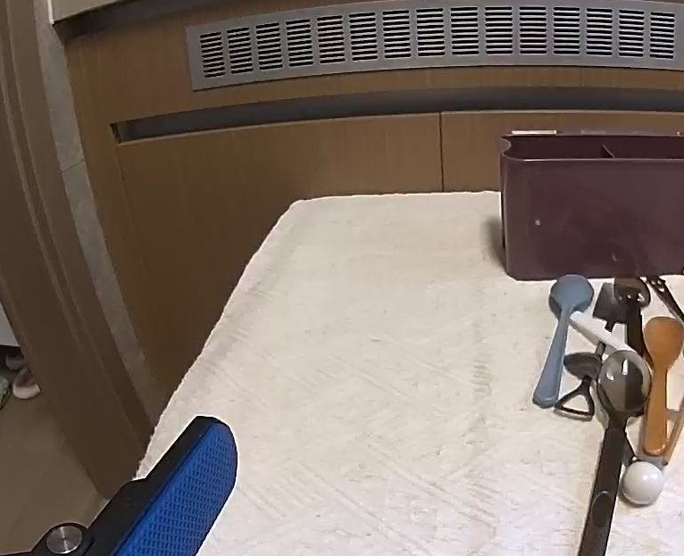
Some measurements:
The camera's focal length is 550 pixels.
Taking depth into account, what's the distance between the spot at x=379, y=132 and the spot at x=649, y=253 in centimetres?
34.0 cm.
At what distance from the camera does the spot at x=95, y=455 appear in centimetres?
85.0 cm.
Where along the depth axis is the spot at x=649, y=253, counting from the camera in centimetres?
39.7 cm.
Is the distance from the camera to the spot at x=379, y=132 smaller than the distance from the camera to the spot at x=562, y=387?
Nope.
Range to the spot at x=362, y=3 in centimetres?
55.3 cm.
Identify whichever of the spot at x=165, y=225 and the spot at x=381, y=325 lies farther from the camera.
The spot at x=165, y=225.
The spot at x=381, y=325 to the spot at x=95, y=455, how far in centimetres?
69.8 cm.
